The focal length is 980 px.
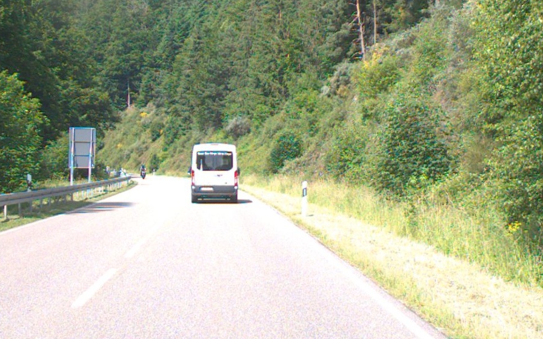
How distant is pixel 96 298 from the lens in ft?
37.2

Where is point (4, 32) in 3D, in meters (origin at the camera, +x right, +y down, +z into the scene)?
(-20.08, -9.84, 72.99)

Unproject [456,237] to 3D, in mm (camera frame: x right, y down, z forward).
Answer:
(3384, 1188, 18025)

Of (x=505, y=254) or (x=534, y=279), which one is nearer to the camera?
(x=534, y=279)

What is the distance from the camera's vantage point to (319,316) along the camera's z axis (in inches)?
402

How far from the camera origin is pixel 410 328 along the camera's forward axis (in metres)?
9.49

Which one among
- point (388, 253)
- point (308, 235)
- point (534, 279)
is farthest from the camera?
point (308, 235)

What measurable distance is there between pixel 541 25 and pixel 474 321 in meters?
5.18

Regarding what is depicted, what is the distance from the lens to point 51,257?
16.6 metres

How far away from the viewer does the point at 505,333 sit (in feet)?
29.1

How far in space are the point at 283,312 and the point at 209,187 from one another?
99.9 ft

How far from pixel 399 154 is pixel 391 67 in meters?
30.4

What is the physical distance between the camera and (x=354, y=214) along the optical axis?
2977cm

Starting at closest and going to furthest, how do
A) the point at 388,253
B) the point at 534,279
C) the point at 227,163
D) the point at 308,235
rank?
the point at 534,279, the point at 388,253, the point at 308,235, the point at 227,163

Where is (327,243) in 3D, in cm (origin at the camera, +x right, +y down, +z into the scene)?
(116, 146, 2039)

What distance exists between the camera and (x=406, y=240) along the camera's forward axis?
20.3 m

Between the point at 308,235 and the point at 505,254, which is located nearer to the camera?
the point at 505,254

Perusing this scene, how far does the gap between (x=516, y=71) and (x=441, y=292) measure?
4410 millimetres

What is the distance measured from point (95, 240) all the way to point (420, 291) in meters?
10.2

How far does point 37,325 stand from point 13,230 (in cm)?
1552

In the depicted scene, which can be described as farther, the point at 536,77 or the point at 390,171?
the point at 390,171

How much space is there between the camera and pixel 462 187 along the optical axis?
26.2 metres

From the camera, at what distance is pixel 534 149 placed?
14.3m
